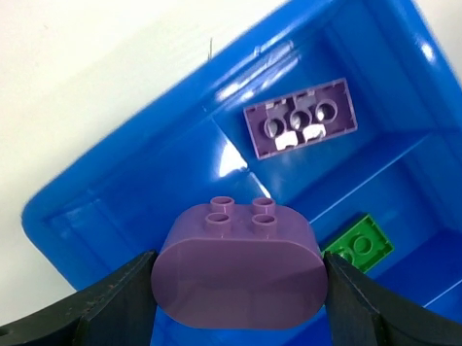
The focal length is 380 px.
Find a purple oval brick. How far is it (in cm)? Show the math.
Location: (236, 265)
Edges: (155, 263), (323, 263)
Size in the image = 323 - 155 = 168 px
Actual size ≈ 5.7 cm
Distance from the camera = focal length * actual size / size in the image = 380 * 5.7 / 168 = 12.9 cm
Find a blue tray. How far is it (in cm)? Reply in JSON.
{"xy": [420, 167], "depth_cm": 24.3}
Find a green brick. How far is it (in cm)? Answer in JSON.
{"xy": [364, 245], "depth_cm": 25.9}
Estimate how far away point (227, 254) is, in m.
0.128
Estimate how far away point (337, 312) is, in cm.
12.1
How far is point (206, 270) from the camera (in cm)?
13.0
